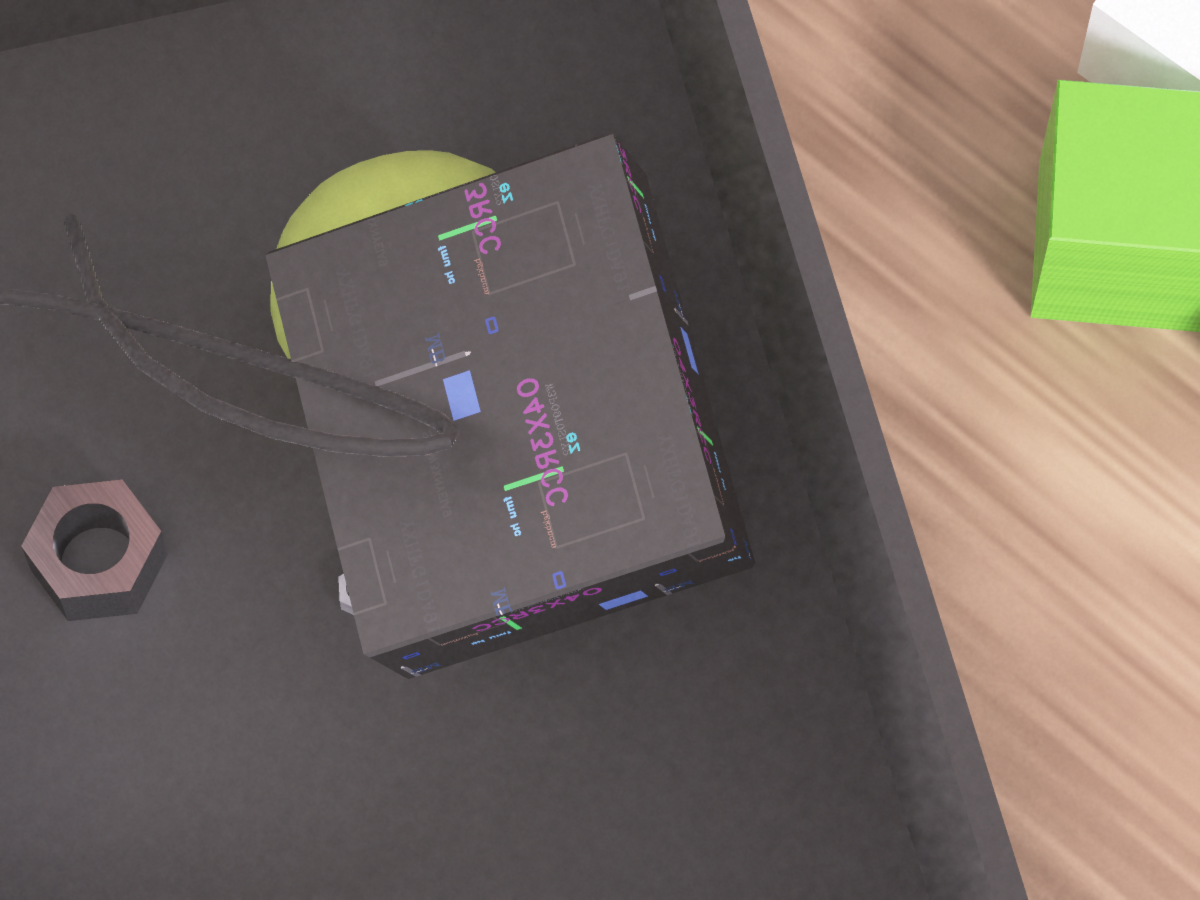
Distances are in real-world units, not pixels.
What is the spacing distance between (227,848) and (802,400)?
0.152 metres

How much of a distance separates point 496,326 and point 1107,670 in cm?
16.2

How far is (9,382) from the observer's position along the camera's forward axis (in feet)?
2.701

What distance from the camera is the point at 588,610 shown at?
0.731 meters

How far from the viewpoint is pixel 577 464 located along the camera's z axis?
0.720 m

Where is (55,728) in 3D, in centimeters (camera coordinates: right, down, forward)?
(-11.5, 5.9, 79.1)

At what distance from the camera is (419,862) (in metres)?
0.779

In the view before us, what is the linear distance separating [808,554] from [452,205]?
12.2cm

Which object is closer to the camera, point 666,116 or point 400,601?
point 400,601

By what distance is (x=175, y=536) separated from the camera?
31.84 inches

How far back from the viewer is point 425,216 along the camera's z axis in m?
0.740

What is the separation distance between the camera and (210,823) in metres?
0.783

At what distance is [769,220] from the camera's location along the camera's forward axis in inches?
30.60

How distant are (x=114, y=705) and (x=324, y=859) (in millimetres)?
57

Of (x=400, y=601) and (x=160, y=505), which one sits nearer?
(x=400, y=601)

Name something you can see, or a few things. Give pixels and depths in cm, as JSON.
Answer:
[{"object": "box", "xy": [534, 400], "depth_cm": 72.5}]

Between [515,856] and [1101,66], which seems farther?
[1101,66]

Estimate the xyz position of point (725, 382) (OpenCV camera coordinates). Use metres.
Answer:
(0.028, -0.015, 0.823)
